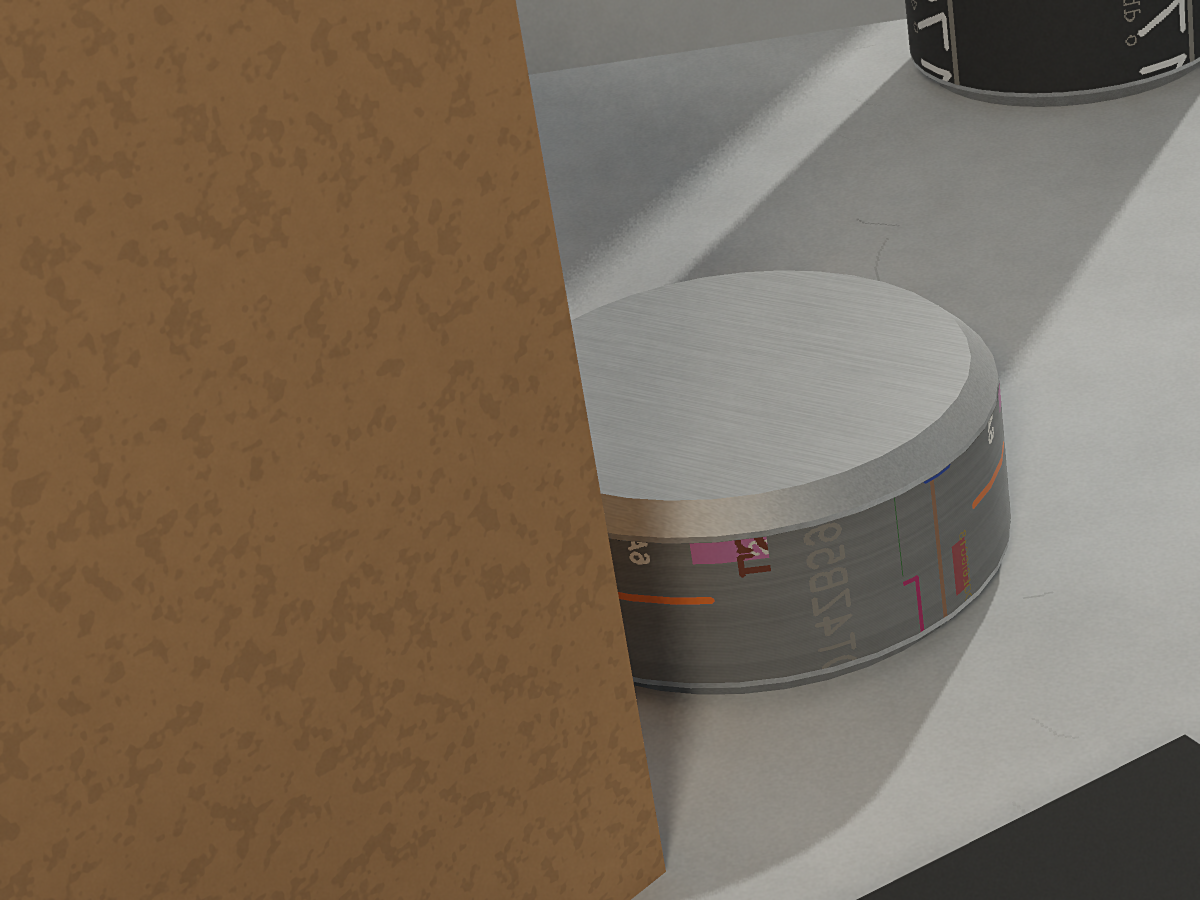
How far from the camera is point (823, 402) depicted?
0.401 metres

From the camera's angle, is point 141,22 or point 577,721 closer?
point 141,22

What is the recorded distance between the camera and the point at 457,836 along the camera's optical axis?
0.329m

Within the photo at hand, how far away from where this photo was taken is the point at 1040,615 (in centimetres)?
40.4

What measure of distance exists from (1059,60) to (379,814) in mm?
313

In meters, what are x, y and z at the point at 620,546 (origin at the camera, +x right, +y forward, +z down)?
(0.003, 0.384, 0.014)

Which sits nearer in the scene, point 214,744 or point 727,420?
point 214,744

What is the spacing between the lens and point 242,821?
0.301m

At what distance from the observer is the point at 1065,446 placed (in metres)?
0.448

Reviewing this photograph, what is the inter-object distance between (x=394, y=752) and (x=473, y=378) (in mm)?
47

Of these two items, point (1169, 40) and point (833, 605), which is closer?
point (833, 605)

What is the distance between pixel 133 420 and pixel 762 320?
0.173m

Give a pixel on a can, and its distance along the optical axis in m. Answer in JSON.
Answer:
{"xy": [790, 474], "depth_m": 0.383}

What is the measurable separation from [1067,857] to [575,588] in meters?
0.071

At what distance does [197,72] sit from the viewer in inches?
10.64

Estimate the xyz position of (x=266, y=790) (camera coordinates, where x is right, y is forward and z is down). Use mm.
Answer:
(-39, 303, 40)

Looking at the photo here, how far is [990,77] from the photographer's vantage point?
0.579 m

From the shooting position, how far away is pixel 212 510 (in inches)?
11.27
